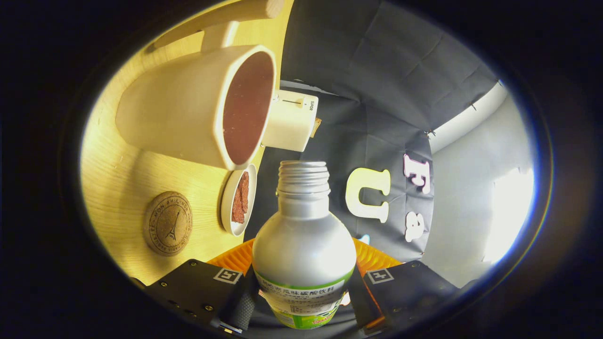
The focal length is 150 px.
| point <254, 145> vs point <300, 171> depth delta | 2.7 centimeters |
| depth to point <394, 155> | 89.8 centimeters |
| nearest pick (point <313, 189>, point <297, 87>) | point <313, 189> |
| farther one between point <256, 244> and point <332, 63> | point <332, 63> |
